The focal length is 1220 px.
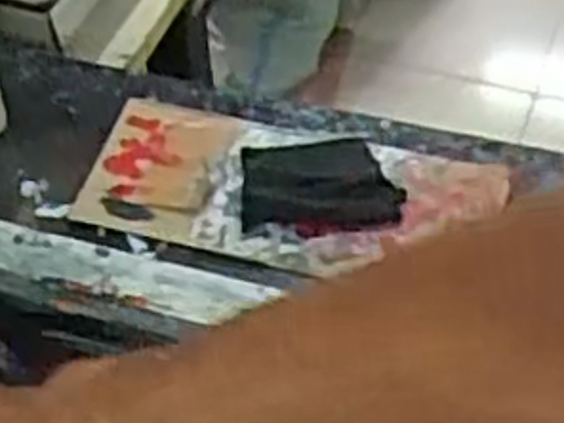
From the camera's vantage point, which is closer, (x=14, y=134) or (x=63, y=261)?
(x=63, y=261)

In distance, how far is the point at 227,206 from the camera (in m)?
0.64

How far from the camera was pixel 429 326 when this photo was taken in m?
0.41

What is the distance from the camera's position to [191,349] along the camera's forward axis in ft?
1.43

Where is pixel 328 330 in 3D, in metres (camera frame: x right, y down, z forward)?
(0.015, 0.039, 0.410)

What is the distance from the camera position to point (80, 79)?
691 mm

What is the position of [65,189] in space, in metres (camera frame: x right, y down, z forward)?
(-0.120, -0.012, 0.668)

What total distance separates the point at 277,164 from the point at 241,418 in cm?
26.0

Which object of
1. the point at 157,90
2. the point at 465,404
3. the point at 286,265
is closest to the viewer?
the point at 465,404

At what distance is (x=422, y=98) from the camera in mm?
1853

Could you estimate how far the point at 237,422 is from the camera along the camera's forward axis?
0.41 meters

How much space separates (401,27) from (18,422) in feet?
5.31

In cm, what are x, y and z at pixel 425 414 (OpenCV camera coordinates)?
(4.7, 6.6, 40.9)

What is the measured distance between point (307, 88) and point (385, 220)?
42.10 inches

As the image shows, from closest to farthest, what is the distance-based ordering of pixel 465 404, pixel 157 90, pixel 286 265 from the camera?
pixel 465 404
pixel 286 265
pixel 157 90

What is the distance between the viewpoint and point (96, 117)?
2.230ft

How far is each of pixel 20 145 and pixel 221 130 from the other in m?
0.11

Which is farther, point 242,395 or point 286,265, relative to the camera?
point 286,265

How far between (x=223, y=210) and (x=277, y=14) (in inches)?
38.58

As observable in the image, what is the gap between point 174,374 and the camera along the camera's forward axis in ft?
1.41

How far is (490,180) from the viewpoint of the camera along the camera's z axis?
2.126 feet

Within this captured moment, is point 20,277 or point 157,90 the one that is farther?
point 157,90

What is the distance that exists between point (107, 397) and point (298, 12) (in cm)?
122.0
